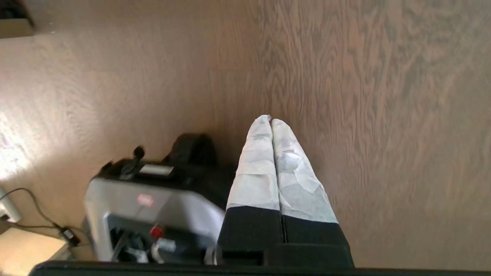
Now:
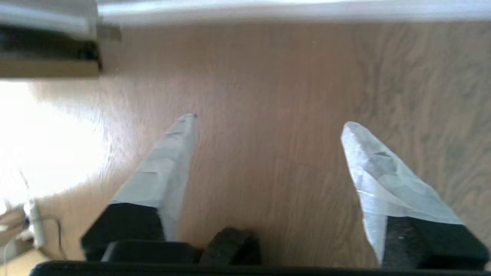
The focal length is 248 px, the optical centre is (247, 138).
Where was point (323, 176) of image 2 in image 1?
[244, 76]
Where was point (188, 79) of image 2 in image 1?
[124, 20]
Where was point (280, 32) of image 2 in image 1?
out of view
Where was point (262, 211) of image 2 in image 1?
[209, 116]
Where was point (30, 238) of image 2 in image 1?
[3, 215]
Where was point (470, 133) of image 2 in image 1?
[321, 22]
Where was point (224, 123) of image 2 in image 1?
[164, 52]
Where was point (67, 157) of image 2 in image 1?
[21, 125]
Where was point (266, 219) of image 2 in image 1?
[214, 121]
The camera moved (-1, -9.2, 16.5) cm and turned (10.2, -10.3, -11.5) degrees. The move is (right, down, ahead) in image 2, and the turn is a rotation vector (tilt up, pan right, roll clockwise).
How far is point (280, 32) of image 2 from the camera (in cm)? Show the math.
Same point in image 1: out of view, so can't triangulate
Depth: about 37.7 cm
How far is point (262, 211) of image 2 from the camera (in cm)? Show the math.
Same point in image 1: (209, 116)
Lens distortion: small
With the camera's turn undone = (209, 116) rotated by (-10.2, 10.3, 11.5) degrees = (254, 157)
Shift in y = 157 - 211 = -54 px
Pixels from centre = 157 - 138 = 19 px
Depth = (focal length * move down - pixels from centre * move ahead) / shift = (248 * (-9.2) - 19 * 16.5) / (-54) = (-2281.6 - 313.5) / (-54) = -2595.1 / (-54) = 48.1 cm
